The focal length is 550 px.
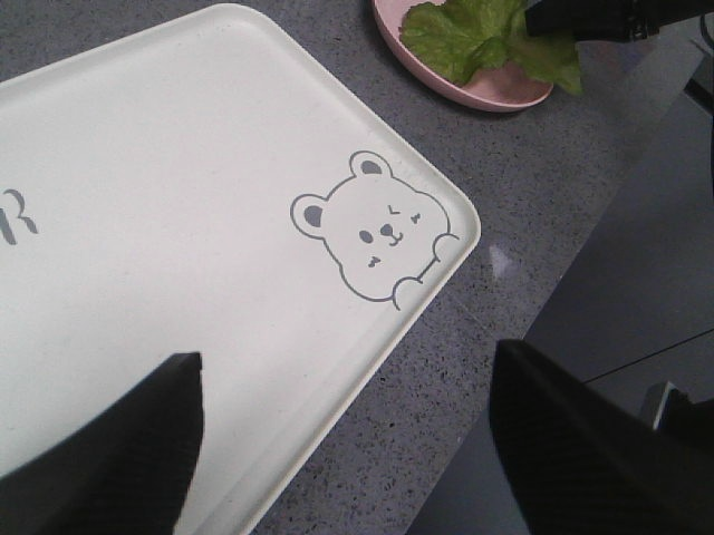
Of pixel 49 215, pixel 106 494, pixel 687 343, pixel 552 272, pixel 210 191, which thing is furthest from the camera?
pixel 687 343

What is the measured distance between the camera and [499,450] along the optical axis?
10.8 cm

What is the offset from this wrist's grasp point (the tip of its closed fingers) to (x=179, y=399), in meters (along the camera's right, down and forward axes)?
(-0.028, -0.003, -0.026)

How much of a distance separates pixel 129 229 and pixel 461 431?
0.223m

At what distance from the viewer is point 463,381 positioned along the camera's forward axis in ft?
1.122

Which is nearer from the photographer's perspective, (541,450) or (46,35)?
(541,450)

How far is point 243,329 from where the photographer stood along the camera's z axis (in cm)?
30.2

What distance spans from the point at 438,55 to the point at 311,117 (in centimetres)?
15.4

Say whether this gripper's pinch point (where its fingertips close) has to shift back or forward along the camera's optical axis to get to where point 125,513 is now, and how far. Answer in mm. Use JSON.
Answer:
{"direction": "back", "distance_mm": 45}

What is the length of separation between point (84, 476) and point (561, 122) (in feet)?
1.795

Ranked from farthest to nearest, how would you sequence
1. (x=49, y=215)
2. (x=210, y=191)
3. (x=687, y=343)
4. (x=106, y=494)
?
(x=687, y=343), (x=210, y=191), (x=49, y=215), (x=106, y=494)

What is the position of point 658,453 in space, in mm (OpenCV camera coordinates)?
(42, 28, 74)

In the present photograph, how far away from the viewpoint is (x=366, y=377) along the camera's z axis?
1.008 ft

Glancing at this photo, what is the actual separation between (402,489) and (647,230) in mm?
875

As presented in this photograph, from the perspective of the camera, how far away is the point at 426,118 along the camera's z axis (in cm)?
46.3

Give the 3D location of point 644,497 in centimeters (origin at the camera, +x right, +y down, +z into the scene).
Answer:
(3.6, 3.0, 6.6)

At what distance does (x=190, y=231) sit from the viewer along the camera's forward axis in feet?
1.054

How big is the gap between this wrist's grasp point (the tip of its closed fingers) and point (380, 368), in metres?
0.210

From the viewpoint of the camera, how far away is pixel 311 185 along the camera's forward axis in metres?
0.374

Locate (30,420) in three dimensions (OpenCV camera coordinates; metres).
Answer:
(-0.137, 0.078, 0.244)

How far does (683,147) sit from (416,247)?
72.4 cm

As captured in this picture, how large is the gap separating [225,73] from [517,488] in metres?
0.359

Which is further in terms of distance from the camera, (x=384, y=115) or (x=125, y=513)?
(x=384, y=115)

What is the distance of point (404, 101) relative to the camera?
0.464 metres

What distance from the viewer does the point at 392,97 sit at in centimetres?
46.1

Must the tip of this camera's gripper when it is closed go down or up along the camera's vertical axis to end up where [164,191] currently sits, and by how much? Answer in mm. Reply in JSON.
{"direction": "up", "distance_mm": 62}

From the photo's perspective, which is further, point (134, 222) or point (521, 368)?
point (134, 222)
